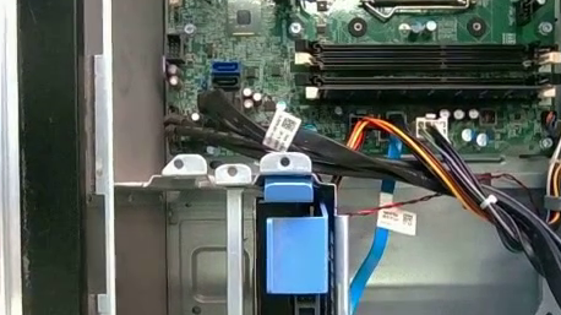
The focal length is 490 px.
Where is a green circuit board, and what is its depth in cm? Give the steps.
Position in the image: (206, 6)
Endpoints: (167, 31), (555, 31)
Span in pixels = 555 - 167 = 388 px
Physical span ≈ 24.3 cm
Depth = focal length * physical span / span in pixels = 490 * 24.3 / 388 = 30.7 cm
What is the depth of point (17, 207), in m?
0.149
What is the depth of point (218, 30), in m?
0.303
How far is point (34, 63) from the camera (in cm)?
14.8
